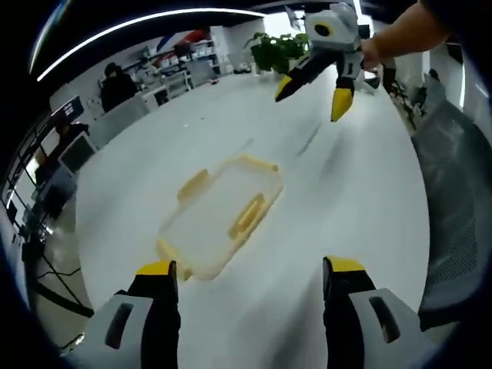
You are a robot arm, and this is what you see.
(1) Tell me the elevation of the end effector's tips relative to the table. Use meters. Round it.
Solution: 0.05m
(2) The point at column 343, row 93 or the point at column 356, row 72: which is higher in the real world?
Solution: the point at column 356, row 72
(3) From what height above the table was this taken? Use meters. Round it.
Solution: 0.17m
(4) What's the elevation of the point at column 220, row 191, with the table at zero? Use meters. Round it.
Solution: 0.00m
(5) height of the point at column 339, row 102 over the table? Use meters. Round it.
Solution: 0.10m
